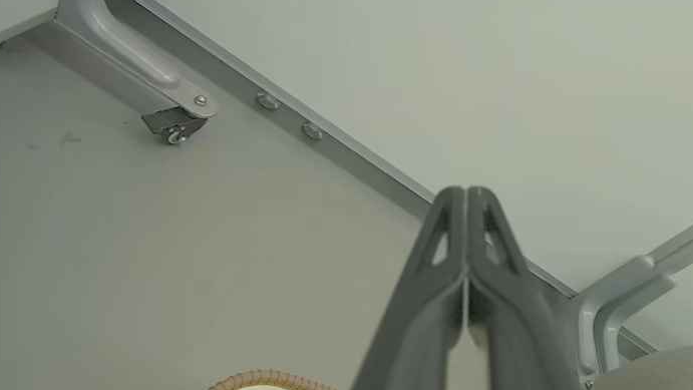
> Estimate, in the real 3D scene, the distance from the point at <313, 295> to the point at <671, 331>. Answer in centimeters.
My estimate is 71.3 cm.
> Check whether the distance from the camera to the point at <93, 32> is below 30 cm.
no
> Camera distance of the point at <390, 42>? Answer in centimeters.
About 66.8 cm.
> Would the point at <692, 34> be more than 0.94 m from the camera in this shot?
no
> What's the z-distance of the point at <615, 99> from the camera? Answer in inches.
Depth: 24.7 in.
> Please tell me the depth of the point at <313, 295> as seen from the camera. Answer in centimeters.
The camera is 66.8 cm from the point at <313, 295>.
